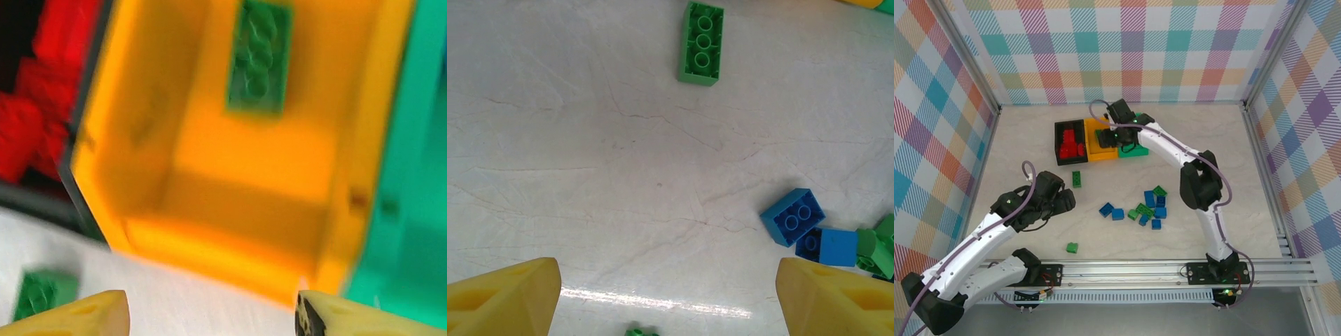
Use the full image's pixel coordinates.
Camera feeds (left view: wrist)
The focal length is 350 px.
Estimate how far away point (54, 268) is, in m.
0.250
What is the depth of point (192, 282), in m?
0.218
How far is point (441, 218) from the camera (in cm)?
17.7
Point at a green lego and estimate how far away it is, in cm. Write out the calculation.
Position in the image: (259, 51)
Edge pixels: (232, 51), (289, 58)
Apparent size = √((289 − 232)² + (58 − 51)²) = 57 px
True size ≈ 3.1 cm
Depth = focal length × true size ÷ apparent size = 350 × 3.1 ÷ 57 = 19.0 cm
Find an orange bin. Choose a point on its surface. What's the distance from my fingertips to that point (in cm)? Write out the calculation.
Where the fingertips would meet: pixel (211, 308), depth ≈ 9.3 cm
Orange bin: pixel (192, 229), depth ≈ 18.9 cm
Forward = object depth − fingertip depth = 18.9 − 9.3 = 9.6 cm
Right of the fingertips ≈ -0.9 cm
Down from the fingertips ≈ -0.7 cm
Straight-line distance = √(forward² + right² + down²) = √(9.6² + (-0.9)² + (-0.7)²) = 9.7 cm
